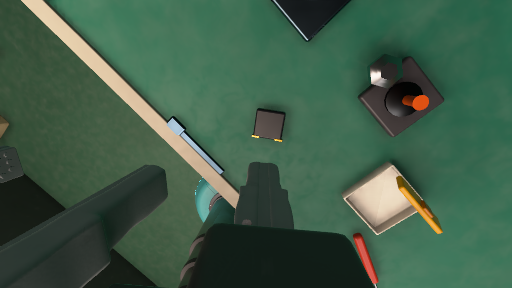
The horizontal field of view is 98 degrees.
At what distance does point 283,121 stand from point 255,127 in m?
0.05

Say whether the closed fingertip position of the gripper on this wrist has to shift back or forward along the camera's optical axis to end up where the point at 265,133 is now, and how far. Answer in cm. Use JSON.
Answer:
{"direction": "forward", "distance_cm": 21.5}

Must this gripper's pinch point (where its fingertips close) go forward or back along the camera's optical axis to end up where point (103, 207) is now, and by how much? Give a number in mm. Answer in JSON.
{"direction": "back", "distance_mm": 95}

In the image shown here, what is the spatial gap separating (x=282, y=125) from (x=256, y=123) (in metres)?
0.04

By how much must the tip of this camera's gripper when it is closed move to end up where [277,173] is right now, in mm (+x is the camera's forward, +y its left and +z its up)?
(-19, -9, 2)

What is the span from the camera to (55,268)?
0.06 meters

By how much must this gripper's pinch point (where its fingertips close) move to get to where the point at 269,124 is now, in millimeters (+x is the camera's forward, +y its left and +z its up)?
(209, -18, 54)

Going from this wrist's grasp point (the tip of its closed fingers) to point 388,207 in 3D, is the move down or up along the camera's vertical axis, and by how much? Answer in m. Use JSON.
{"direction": "down", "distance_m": 0.095}

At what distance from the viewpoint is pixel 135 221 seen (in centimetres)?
8.6

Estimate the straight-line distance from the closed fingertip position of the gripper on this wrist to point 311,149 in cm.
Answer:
24.9

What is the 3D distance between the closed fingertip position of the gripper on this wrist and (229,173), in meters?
0.27

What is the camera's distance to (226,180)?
0.43 metres

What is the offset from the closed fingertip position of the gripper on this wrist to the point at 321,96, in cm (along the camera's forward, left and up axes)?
(20.2, -10.4, 10.0)

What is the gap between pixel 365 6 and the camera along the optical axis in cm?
32.5

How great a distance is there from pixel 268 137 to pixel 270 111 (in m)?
0.04

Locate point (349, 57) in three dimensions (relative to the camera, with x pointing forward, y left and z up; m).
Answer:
(0.347, -0.146, 0.135)

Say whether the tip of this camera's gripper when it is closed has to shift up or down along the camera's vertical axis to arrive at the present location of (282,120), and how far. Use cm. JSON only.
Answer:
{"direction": "up", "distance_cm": 6.1}

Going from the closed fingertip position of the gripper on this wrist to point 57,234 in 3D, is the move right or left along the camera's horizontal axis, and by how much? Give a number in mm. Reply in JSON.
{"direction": "left", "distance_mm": 58}

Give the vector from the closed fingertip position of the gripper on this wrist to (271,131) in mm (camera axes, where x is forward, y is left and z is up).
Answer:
(213, -21, 43)

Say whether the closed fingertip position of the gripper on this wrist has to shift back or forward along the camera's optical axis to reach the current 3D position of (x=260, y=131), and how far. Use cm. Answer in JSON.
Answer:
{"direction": "forward", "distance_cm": 21.5}
